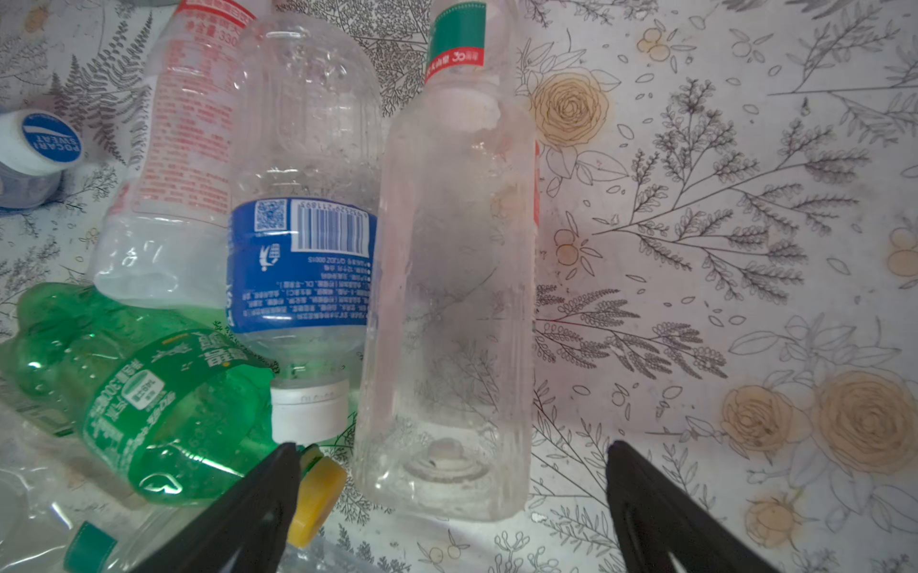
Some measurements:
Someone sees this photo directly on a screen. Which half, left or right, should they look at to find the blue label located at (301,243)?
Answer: Left.
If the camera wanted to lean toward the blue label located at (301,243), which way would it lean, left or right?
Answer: Left.
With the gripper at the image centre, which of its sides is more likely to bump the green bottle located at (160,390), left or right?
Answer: Left.
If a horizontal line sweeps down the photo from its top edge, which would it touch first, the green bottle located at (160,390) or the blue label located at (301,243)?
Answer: The blue label.
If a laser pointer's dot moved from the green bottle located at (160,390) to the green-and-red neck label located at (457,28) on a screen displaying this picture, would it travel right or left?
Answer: Right.
